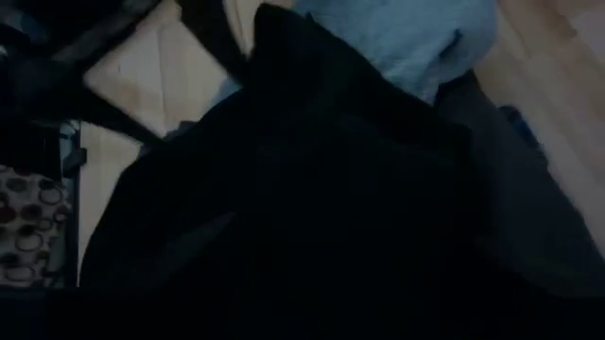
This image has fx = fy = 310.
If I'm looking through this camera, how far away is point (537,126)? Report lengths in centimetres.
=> 18.7 centimetres.
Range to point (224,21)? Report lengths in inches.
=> 6.8 inches.
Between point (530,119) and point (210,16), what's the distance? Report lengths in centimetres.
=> 20.2 centimetres.
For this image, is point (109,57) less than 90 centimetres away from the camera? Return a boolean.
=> True
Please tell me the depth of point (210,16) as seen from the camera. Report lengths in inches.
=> 6.6 inches.
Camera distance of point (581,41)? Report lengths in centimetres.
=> 18.6 centimetres.
